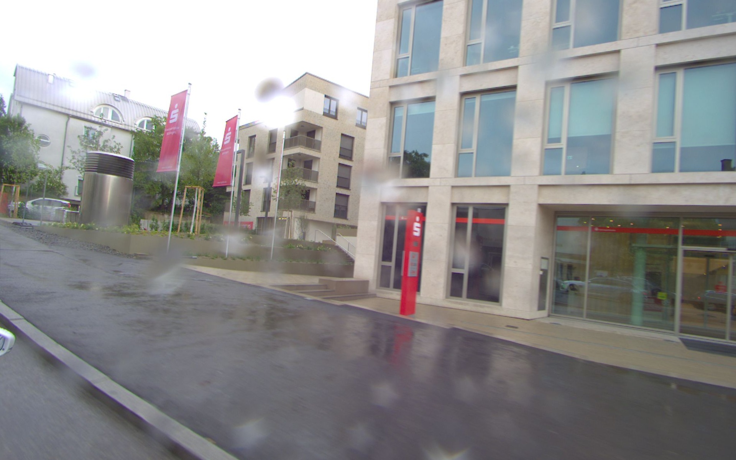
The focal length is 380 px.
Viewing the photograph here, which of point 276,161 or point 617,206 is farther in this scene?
point 276,161

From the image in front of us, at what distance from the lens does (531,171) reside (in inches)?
462

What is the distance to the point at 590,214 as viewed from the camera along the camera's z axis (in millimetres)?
12314

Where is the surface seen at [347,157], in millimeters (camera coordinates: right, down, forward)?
(-2263, -8028, 38219)

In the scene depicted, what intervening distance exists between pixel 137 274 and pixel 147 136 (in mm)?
40957

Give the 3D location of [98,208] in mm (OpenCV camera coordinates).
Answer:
(-11147, -1244, 15559)

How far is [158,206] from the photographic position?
42.8 m

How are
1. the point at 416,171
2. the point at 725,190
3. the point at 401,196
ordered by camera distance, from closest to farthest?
the point at 725,190 < the point at 401,196 < the point at 416,171

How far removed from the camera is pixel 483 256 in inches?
497

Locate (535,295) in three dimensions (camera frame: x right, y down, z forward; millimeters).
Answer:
(5156, 1655, 11746)

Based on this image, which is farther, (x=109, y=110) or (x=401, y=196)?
(x=109, y=110)

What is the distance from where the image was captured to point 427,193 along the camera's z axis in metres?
13.5

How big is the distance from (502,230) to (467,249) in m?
1.29

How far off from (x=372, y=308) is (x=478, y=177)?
560 centimetres

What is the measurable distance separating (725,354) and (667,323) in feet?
7.06

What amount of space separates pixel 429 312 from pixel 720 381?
21.7ft

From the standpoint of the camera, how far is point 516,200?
11.9m

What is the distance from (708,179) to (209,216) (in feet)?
154

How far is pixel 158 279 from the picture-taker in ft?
29.5

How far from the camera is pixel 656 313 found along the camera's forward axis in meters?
11.1

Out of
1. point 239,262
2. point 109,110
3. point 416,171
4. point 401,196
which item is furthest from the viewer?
point 109,110

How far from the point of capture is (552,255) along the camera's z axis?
1274cm

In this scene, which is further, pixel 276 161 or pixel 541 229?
pixel 276 161
